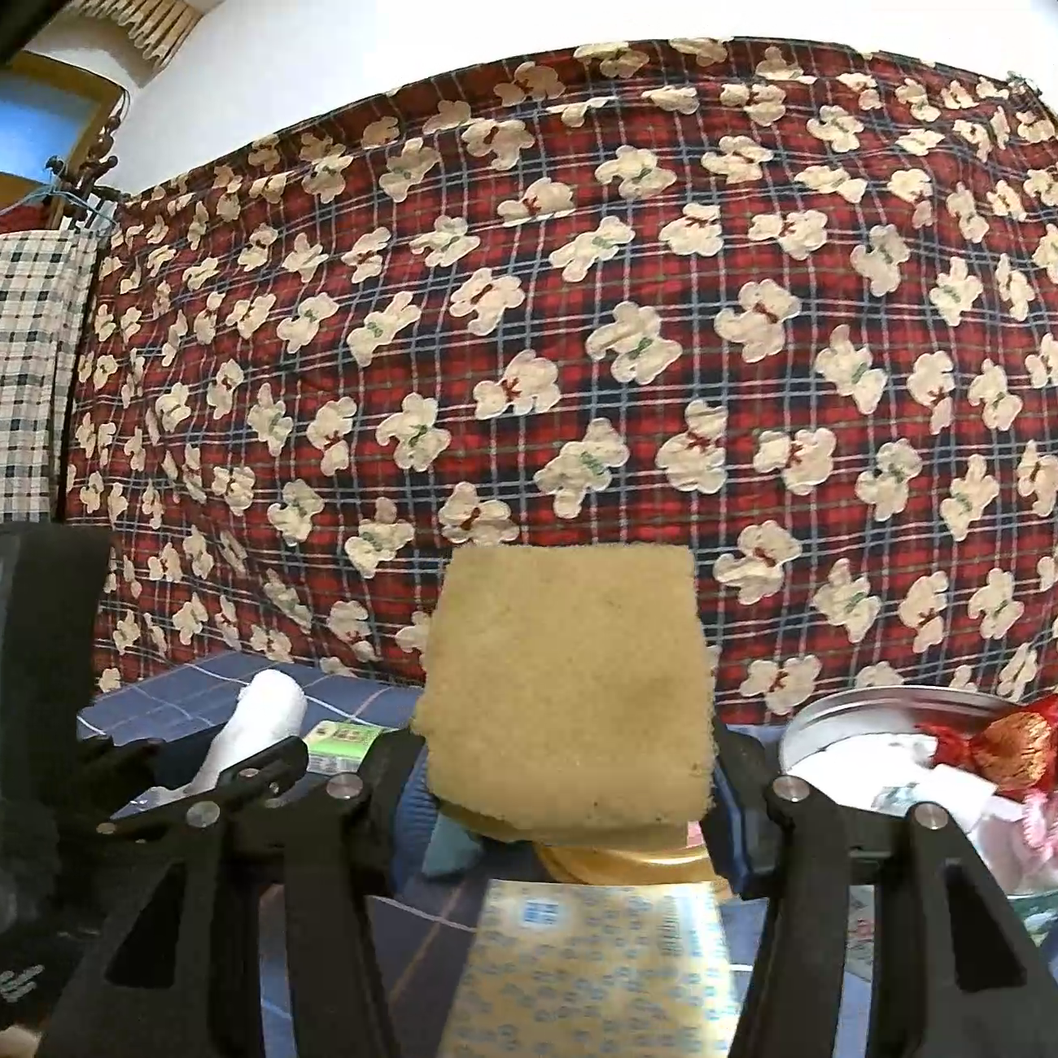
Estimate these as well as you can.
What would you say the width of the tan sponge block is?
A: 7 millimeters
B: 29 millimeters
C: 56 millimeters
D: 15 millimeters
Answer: C: 56 millimeters
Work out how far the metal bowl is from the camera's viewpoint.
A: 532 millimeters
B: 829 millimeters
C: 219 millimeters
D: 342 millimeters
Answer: D: 342 millimeters
